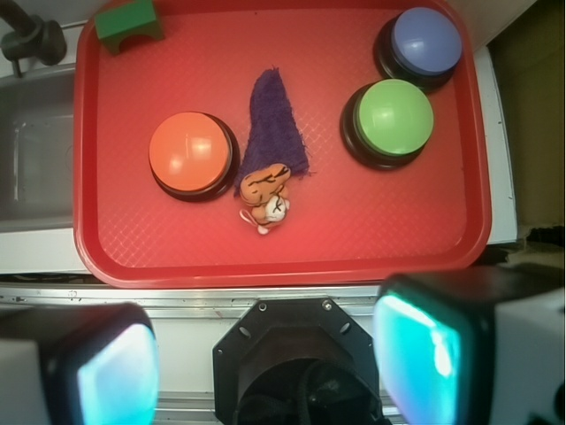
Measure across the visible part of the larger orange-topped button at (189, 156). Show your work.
Actual size ≈ 8.2 cm
Edge pixels: (149, 156), (239, 156)
Apparent size = 239 - 149 = 90 px
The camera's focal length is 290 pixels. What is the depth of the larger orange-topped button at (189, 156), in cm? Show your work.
Depth = focal length × actual size / apparent size = 290 × 8.2 / 90 = 26.4 cm
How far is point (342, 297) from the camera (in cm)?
28.5
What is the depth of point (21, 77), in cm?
29.8
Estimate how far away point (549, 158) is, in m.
0.266
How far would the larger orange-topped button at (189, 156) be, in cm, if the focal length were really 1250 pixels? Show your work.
Depth = focal length × actual size / apparent size = 1250 × 8.2 / 90 = 113.9 cm
